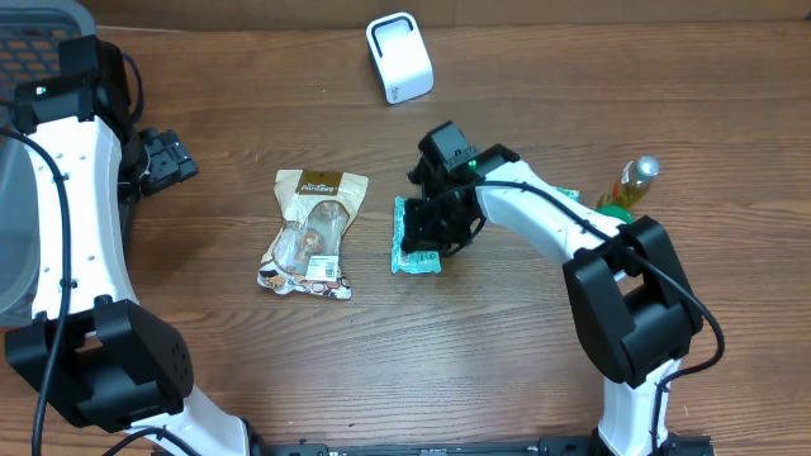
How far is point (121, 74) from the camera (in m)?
0.61
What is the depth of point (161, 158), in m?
0.69
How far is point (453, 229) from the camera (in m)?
0.78
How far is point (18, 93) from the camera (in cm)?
50.5
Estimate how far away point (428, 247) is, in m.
0.81
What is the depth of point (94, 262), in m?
0.44
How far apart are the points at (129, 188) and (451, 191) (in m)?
0.37
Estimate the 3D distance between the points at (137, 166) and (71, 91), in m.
0.14
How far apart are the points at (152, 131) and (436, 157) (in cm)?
35.0
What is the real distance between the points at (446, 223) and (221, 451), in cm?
38.5
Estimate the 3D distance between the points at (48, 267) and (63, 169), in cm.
8.6
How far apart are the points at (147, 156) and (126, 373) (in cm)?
29.6
